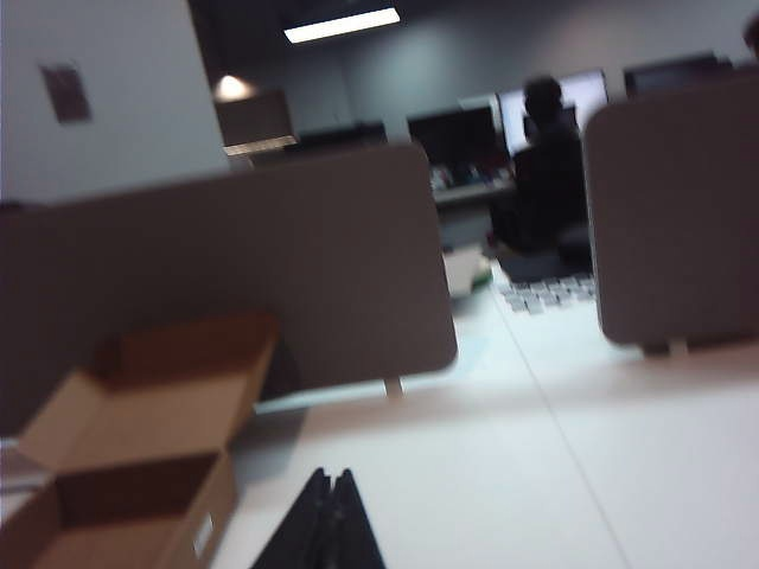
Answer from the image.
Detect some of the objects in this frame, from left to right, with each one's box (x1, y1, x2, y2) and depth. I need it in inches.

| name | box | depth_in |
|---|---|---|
| open brown cardboard box | [0, 313, 278, 569] | 25.3 |
| gray desk divider panel | [0, 146, 457, 434] | 29.0 |
| ceiling light | [285, 7, 400, 44] | 190.8 |
| black computer monitor | [408, 108, 502, 166] | 179.9 |
| black office chair | [491, 136, 587, 254] | 110.0 |
| black computer monitor | [498, 69, 608, 156] | 175.1 |
| gray desk divider panel | [585, 78, 759, 345] | 27.9 |

